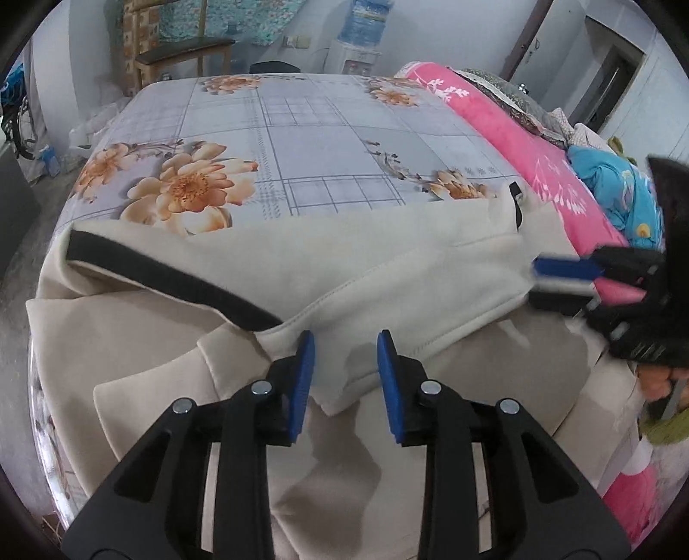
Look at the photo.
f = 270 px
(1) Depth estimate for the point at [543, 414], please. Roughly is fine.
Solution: Its depth is about 0.13 metres.
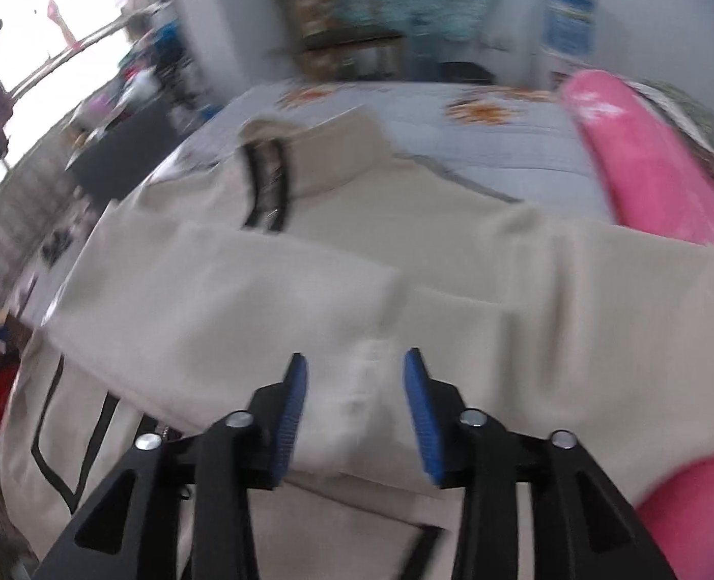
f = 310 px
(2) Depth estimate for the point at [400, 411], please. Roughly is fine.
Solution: Its depth is about 0.14 metres.
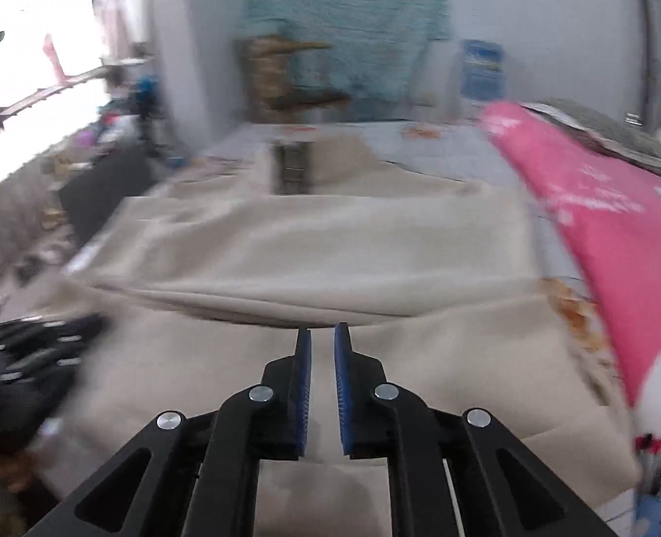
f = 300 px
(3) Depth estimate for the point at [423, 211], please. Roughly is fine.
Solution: Its depth is about 0.27 metres.
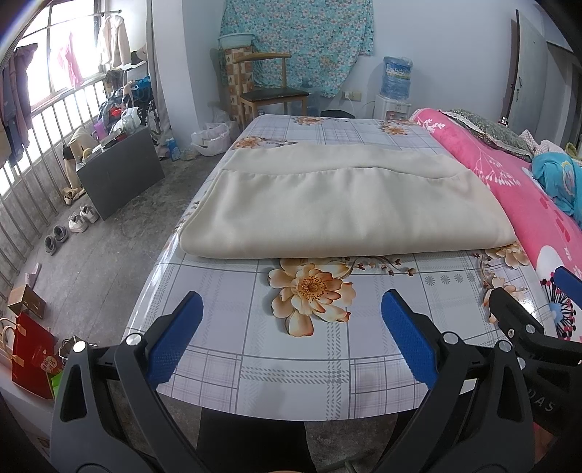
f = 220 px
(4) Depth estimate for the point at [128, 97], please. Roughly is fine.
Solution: Its depth is about 1.19 metres.
